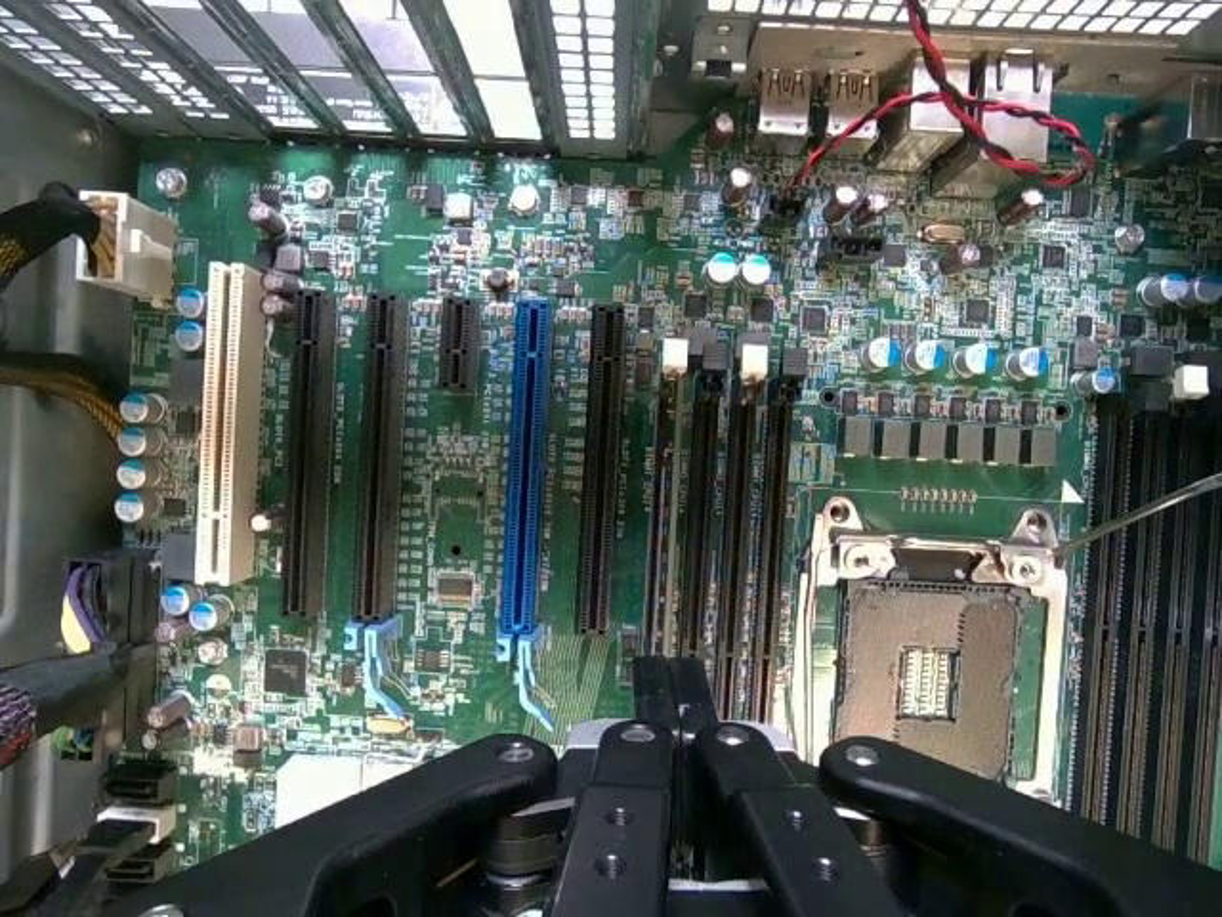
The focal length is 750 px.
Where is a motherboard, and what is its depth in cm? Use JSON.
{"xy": [493, 428], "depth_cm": 21.4}
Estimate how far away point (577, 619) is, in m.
0.21
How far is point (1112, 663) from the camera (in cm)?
21.1
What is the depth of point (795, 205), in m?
0.20
